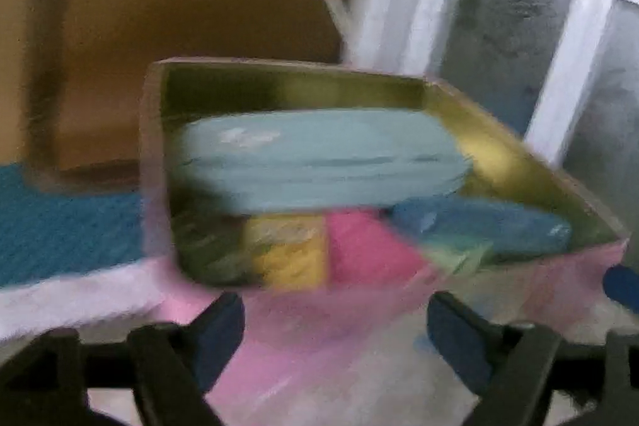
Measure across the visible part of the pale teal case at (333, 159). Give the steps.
Physical span: about 21.3 cm
Edges: (172, 168), (461, 153)
Apparent span = sqrt((461 - 172)^2 + (168 - 153)^2) = 289 px
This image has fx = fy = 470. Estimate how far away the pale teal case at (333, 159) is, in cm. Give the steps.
Distance from the camera = focal length * physical span / apparent span = 470 * 21.3 / 289 = 34.6 cm
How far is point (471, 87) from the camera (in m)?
0.55
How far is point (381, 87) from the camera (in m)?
0.48
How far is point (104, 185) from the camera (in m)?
0.33
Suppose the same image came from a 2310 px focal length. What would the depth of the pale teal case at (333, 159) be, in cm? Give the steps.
Distance from the camera = focal length * physical span / apparent span = 2310 * 21.3 / 289 = 170.3 cm
